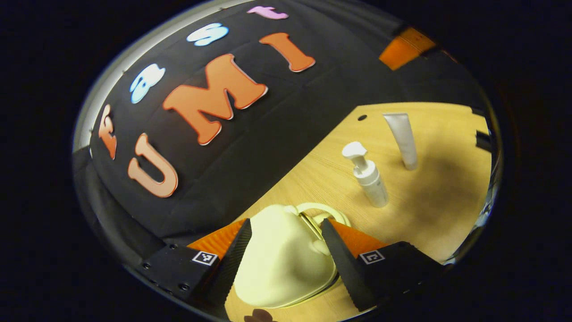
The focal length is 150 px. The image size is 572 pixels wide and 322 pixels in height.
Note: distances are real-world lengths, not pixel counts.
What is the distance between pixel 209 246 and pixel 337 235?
0.10 m

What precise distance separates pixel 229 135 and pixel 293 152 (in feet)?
0.97

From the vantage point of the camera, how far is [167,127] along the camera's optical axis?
42.5 centimetres

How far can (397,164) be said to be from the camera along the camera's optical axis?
32.1 cm

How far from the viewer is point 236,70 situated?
1.442 ft

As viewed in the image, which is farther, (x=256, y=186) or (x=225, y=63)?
(x=256, y=186)

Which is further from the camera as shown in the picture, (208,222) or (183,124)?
(208,222)

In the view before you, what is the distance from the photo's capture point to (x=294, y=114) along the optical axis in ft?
1.90

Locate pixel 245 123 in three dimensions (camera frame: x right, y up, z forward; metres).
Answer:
(-0.162, 0.183, 0.539)

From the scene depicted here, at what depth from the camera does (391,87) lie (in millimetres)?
470

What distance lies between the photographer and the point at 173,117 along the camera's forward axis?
423 mm

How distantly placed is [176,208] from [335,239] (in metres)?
0.77

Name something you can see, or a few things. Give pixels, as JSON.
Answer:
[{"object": "single pump bottle", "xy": [368, 174]}]

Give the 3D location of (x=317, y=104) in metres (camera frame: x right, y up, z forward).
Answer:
(0.148, 0.308, 0.599)

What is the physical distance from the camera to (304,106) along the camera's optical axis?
58.2 centimetres

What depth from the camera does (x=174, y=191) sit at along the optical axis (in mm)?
514

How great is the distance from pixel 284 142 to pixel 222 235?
0.56 meters
